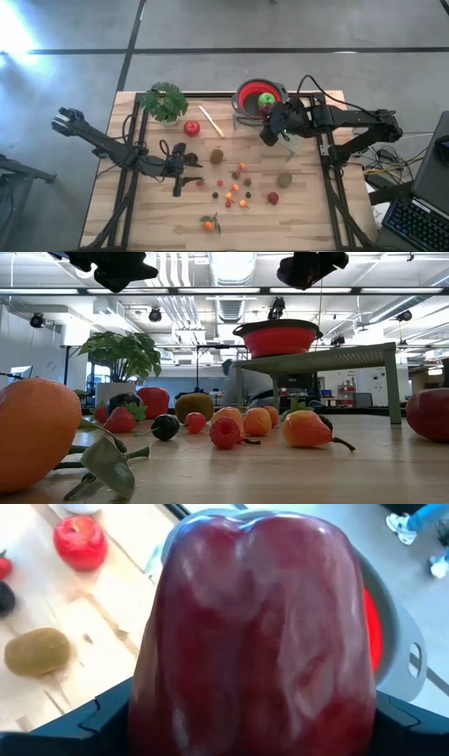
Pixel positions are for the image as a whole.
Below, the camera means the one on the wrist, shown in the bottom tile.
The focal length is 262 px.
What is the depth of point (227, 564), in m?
0.064
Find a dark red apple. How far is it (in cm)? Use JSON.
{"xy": [252, 636], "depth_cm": 6.0}
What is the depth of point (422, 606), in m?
1.837
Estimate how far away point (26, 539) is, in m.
0.438
